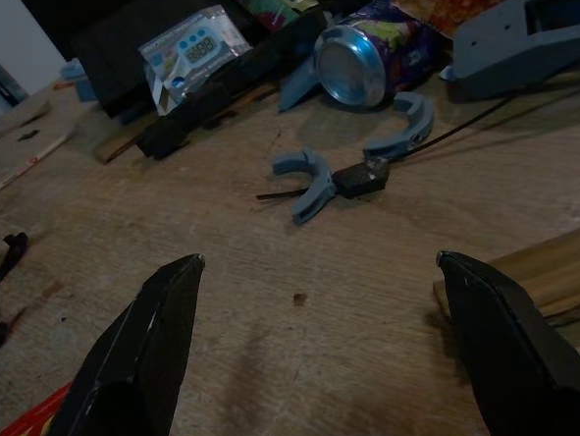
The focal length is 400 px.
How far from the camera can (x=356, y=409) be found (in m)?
0.136

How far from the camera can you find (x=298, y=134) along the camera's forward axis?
0.292 meters

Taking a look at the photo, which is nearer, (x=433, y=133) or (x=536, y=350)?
(x=536, y=350)

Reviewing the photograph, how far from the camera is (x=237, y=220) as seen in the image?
24.1cm

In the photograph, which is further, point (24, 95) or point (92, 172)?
point (24, 95)

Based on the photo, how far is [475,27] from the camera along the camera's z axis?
23.8 centimetres

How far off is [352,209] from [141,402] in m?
0.159

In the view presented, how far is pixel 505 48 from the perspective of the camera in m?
0.216

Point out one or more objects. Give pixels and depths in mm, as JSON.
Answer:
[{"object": "dented metal can", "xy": [363, 61], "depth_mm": 248}]

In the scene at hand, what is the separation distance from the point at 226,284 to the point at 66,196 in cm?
23.5

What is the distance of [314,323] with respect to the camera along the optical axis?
0.167 meters

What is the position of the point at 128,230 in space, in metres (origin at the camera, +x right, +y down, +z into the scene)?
(-0.113, 0.008, 0.277)

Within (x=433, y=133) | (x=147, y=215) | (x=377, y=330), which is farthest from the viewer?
(x=147, y=215)

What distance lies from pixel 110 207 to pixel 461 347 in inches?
11.29

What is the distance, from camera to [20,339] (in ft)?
0.764

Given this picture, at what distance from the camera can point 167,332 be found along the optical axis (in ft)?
0.266

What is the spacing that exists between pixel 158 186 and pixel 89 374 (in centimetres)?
25.9

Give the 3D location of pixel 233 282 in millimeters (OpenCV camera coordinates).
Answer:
(-29, 32, 202)
